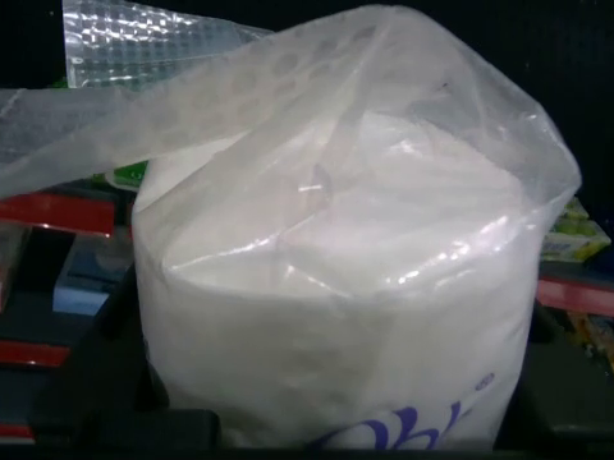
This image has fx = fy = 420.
1. What is the distance between the camera and the surface at (92, 276)? Answer in a sentence.
It's about 27.7 inches away.
2. What's the camera-distance offset of the surface at (3, 391) beyond the surface at (473, 36)? Tell me briefly.
Around 12.1 inches, I think.
3. What's nearer the camera in this picture, the surface at (40, 309) or the surface at (512, 31)? Tell me briefly.
The surface at (512, 31), by the look of it.
4. Give the depth of the surface at (8, 240) relative to the camera. Tell me briefly.
27.6 inches.
5. How far off is the surface at (45, 330) from whoever took this picture? Tell me briefly.
Roughly 26.3 inches from the viewpoint.
